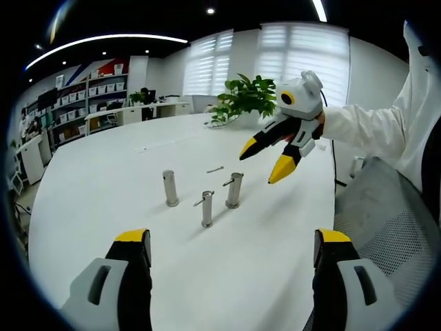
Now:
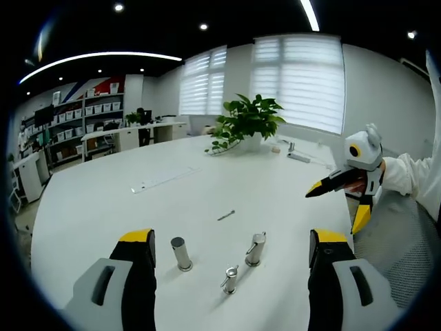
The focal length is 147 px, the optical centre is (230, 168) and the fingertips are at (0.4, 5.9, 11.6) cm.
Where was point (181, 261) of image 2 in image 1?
[169, 196]
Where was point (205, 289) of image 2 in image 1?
[186, 221]
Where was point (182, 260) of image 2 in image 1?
[171, 195]
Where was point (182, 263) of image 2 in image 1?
[171, 198]
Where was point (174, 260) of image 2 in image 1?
[164, 198]
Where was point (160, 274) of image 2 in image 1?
[151, 208]
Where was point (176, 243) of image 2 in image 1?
[166, 174]
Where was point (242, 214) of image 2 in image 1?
[230, 169]
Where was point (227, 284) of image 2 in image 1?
[202, 208]
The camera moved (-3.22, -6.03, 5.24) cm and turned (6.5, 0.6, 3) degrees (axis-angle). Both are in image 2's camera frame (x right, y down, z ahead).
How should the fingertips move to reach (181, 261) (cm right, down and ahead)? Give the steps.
Same point in image 1: (169, 196)
Lens distortion: too large to triangulate
Depth ~ 17.6 cm
Right of the camera ~ -7.2 cm
Down from the camera ~ 13.8 cm
From the fingertips = (right, down, depth) - fingertips = (-7.2, 13.8, 17.6) - (0.4, 5.9, 11.6) = (-7.6, 7.9, 6.0) cm
If I closed now, would that point be between the fingertips? no
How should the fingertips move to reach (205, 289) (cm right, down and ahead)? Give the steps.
Same point in image 1: (186, 221)
Lens distortion: too large to triangulate
Depth ~ 15.6 cm
Right of the camera ~ -3.5 cm
Down from the camera ~ 17.5 cm
From the fingertips = (right, down, depth) - fingertips = (-3.5, 17.5, 15.6) - (0.4, 5.9, 11.6) = (-3.9, 11.6, 4.0) cm
If I closed now, would that point be between the fingertips? no
